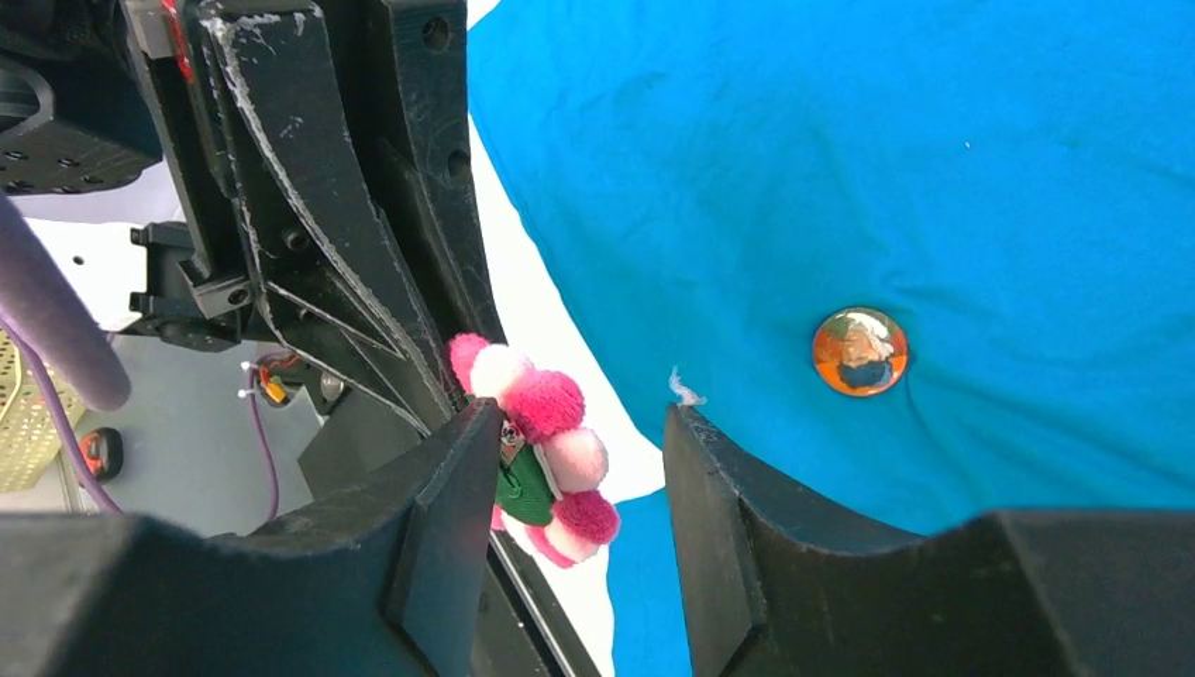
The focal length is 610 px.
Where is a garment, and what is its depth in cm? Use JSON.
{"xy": [782, 161], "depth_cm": 33.4}
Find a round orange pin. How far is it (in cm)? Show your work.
Location: (860, 346)
Edge pixels: (861, 308), (861, 395)
Span in the image = 395 − 308 = 87 px
True span ≈ 4.3 cm
Depth = focal length × true span / span in the image = 610 × 4.3 / 87 = 30.1 cm
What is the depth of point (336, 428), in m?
0.519
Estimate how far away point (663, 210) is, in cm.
37.1
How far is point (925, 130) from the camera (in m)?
0.297
